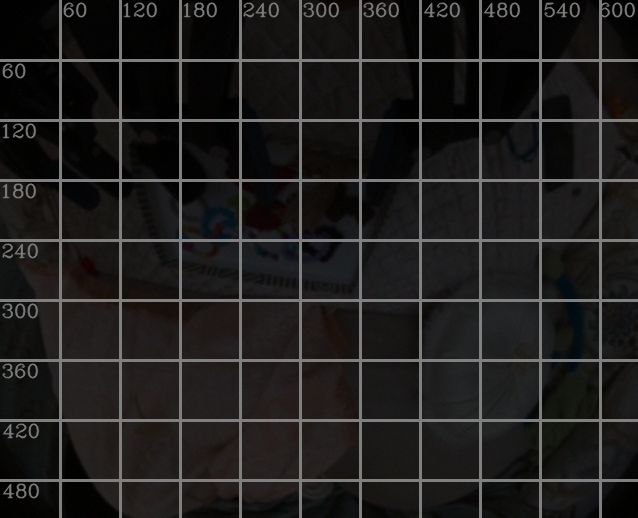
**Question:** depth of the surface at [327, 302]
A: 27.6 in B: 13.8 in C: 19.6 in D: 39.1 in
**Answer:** C

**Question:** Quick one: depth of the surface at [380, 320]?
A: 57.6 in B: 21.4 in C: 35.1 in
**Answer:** B

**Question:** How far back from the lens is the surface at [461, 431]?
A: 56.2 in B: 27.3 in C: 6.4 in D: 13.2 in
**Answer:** D

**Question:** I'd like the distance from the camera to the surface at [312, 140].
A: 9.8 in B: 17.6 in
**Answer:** A

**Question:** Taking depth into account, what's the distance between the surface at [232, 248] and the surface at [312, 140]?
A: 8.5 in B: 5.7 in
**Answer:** A

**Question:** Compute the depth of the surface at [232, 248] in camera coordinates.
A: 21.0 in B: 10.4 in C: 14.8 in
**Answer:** C

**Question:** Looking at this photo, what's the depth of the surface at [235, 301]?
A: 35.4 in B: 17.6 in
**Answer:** B

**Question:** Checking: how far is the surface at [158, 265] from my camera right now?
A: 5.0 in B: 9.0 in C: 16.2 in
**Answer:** C

